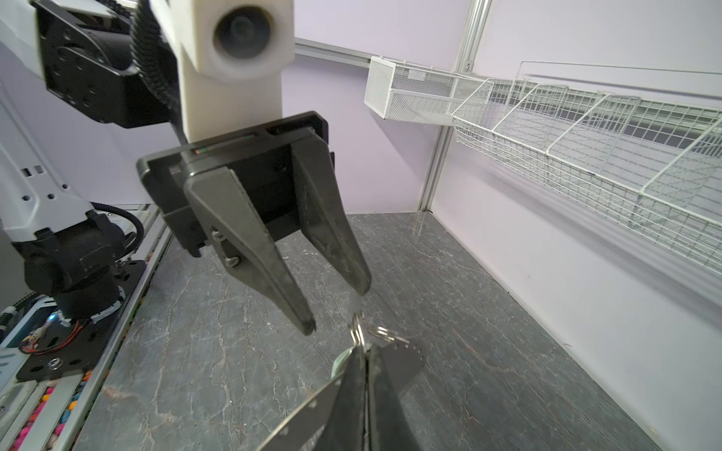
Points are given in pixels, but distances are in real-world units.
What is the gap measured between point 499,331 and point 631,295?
20.3 cm

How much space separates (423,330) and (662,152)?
43.2 cm

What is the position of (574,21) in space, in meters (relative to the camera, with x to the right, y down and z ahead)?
(0.387, -0.338, 0.461)

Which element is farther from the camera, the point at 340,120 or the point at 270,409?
the point at 340,120

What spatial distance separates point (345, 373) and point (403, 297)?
1.494 ft

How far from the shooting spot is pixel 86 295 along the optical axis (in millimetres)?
349

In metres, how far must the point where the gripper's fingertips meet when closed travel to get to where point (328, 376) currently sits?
0.319

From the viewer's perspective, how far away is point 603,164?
422mm

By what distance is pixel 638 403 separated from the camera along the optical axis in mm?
387

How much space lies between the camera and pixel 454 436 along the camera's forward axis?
32.5cm

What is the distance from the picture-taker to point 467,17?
66.7cm

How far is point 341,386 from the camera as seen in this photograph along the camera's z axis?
0.076 m

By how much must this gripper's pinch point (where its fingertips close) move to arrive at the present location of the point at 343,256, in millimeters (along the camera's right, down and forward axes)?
(-12, -31, 46)

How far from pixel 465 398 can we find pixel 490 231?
0.395 m

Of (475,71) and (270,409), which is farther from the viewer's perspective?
(475,71)

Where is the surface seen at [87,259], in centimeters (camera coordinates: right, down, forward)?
(-36.0, 4.9, 32.8)

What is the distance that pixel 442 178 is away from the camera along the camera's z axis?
823mm

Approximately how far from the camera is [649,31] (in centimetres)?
36.9

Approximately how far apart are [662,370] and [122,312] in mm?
817

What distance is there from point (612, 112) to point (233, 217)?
1.842 ft

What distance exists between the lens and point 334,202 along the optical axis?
0.143 meters

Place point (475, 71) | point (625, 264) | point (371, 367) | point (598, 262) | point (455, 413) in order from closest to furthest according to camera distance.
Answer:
point (371, 367), point (455, 413), point (625, 264), point (598, 262), point (475, 71)

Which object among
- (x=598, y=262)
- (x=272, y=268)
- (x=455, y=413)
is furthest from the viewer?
(x=598, y=262)

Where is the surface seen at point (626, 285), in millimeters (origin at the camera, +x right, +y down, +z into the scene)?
(426, 100, 408)

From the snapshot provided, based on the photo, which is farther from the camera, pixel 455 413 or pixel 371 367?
pixel 455 413

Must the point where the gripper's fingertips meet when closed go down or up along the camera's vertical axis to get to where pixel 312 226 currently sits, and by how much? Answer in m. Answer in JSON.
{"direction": "up", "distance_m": 0.047}

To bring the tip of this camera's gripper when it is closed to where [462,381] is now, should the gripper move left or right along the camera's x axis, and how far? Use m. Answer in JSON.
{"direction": "right", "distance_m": 0.152}
